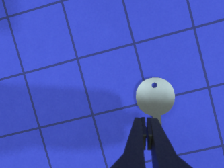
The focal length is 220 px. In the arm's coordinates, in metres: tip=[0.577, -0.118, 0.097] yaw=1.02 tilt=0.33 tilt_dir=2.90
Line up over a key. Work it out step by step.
Key: at (155, 97)
Going straight down, the gripper lands at: (147, 112)
Offset right in the picture ≈ 0.006 m
Offset up in the picture ≈ 0.012 m
Picture right, in the arm's axes = (cos(yaw), sin(yaw)) = (cos(1.02), sin(1.02)) = (0.523, 0.852)
Picture up, in the arm's axes = (-sin(yaw), cos(yaw)) = (-0.852, 0.523)
Move = offset right · picture right + offset up · picture up = 0.006 · (0.523, 0.852) + 0.012 · (-0.852, 0.523) = (-0.007, 0.011) m
Goal = tip + move = (0.577, -0.118) + (-0.007, 0.011) = (0.570, -0.107) m
Length of the move = √((-0.007)² + 0.011²) = 0.013 m
Lined up already (within 0.02 m)? 0.013 < 0.02, so yes
